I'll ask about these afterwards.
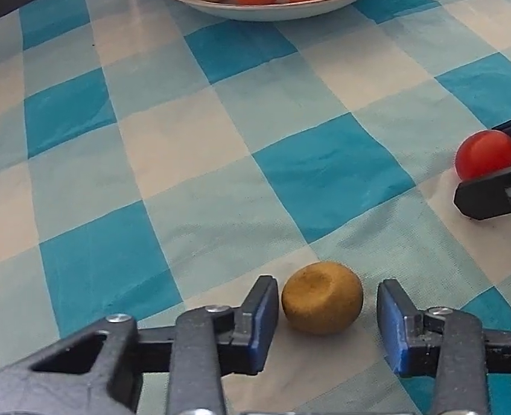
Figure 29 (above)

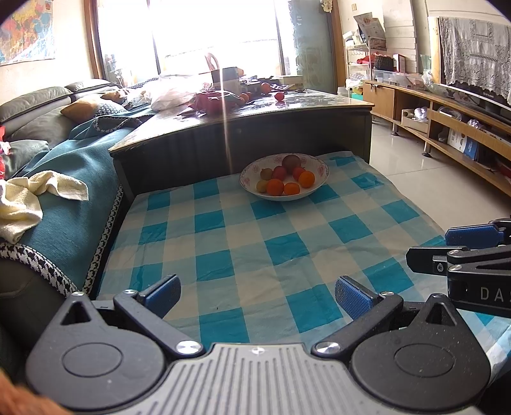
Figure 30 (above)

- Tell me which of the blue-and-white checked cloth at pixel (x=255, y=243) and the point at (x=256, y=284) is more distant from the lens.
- The blue-and-white checked cloth at pixel (x=255, y=243).
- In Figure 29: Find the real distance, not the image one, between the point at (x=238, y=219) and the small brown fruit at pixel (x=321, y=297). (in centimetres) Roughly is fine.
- 6 cm.
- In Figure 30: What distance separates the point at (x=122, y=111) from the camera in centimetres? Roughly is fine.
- 116 cm.
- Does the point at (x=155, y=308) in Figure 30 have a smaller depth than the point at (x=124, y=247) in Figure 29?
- Yep.
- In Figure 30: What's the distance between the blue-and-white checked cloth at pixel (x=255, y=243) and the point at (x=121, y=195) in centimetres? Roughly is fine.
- 35 cm.
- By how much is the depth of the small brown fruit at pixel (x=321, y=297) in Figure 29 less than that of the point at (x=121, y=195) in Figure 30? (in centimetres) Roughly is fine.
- 35 cm.
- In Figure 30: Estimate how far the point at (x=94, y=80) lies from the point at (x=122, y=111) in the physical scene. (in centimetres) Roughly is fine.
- 102 cm.
